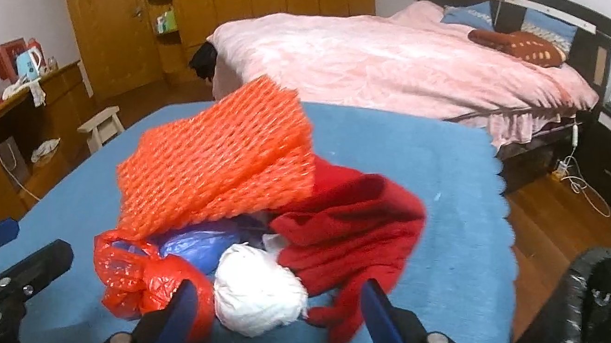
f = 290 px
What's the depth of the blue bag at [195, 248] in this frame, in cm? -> The camera is separated from the blue bag at [195, 248] by 18.3cm.
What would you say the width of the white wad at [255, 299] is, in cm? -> In reality, the white wad at [255, 299] is 4.8cm wide.
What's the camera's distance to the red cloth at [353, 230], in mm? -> Measured from the camera, the red cloth at [353, 230] is 135mm away.
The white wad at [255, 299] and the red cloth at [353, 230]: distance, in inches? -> Going straight from the white wad at [255, 299] to the red cloth at [353, 230] covers 2.5in.
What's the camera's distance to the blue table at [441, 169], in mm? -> In this image, the depth of the blue table at [441, 169] is roughly 266mm.
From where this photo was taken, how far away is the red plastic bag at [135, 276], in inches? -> The red plastic bag at [135, 276] lies at roughly 5.9in from the camera.
